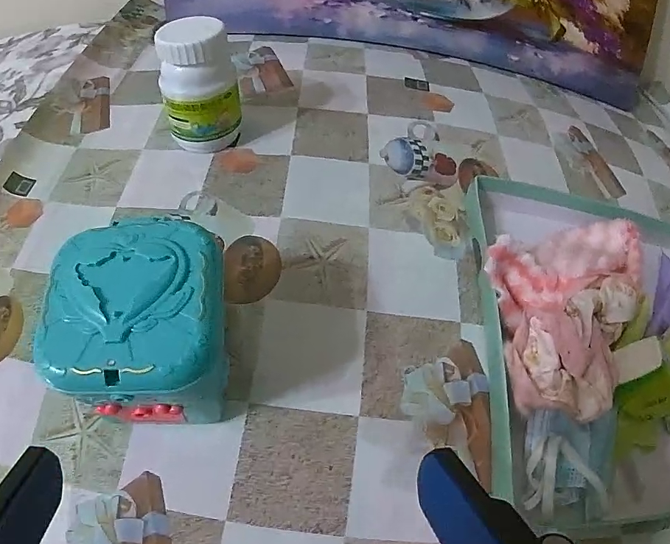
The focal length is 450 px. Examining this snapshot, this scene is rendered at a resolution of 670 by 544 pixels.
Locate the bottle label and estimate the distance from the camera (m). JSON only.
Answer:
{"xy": [203, 114], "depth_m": 0.312}

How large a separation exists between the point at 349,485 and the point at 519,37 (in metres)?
0.503

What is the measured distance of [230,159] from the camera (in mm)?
347

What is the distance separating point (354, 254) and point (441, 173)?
0.115 metres

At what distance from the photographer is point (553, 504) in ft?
0.685

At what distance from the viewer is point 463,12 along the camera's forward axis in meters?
0.444

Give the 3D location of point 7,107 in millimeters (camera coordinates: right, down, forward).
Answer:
(-352, -202, 389)

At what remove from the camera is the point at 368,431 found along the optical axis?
0.237 m

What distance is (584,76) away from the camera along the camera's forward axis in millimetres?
471

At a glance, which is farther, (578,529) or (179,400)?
(578,529)

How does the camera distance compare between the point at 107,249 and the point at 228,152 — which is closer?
the point at 107,249

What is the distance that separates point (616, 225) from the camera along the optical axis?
290 millimetres

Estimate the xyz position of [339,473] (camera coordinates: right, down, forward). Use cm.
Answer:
(0.5, 10.5, 22.2)

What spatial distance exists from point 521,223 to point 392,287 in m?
0.127

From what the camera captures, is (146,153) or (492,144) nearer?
(146,153)

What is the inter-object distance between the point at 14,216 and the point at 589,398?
41.1 cm

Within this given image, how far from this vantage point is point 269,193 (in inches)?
12.92

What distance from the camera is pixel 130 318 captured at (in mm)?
164
